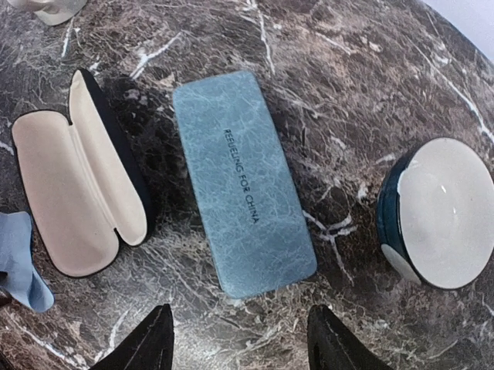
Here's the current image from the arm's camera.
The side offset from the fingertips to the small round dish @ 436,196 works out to 13.2 cm to the right.
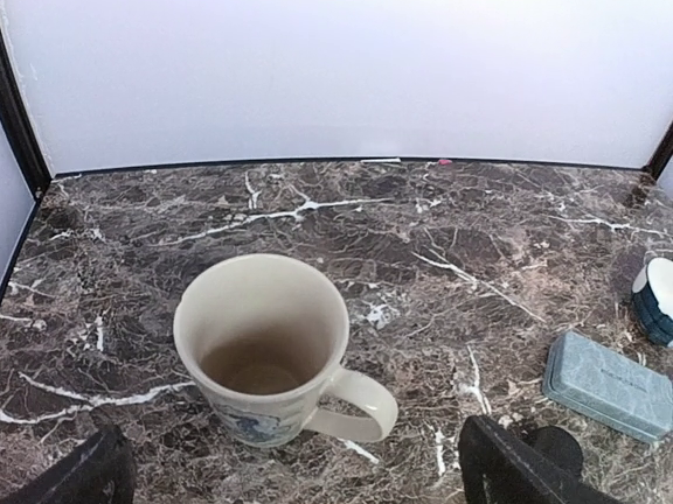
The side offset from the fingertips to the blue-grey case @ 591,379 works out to 27.6 cm to the right.
